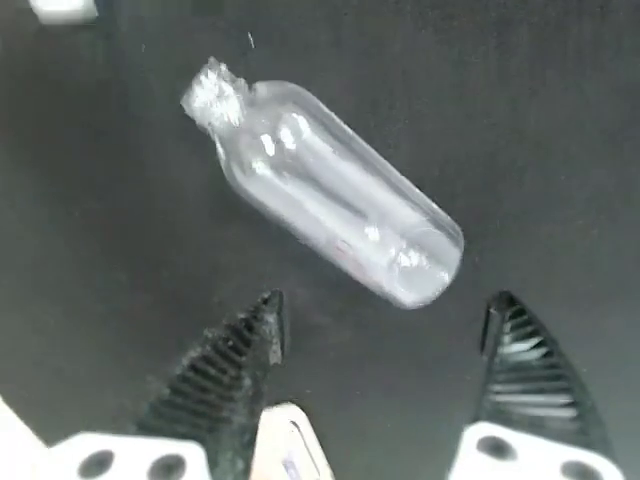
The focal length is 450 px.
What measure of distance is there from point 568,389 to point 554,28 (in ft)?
0.480

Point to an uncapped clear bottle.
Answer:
(330,190)

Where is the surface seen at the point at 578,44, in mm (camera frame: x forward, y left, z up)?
(180, -105, 75)

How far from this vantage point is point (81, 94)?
160 millimetres

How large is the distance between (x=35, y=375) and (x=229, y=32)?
181 mm

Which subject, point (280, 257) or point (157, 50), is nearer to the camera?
point (157, 50)

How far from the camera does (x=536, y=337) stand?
0.102 metres

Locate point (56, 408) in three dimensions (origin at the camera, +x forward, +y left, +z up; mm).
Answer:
(229, 129, -87)

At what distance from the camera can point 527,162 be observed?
0.206 meters

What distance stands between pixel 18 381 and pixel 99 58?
15.9 cm

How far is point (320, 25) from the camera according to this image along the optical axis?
0.161 metres

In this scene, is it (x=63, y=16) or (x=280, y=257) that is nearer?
(x=63, y=16)

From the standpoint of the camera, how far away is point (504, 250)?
8.99 inches

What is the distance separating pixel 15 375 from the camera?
213 mm

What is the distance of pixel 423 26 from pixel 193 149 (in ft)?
0.318

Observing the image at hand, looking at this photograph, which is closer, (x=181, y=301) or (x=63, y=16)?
(x=63, y=16)

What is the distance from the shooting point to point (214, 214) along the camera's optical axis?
0.190m

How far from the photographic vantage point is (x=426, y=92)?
18.1 centimetres
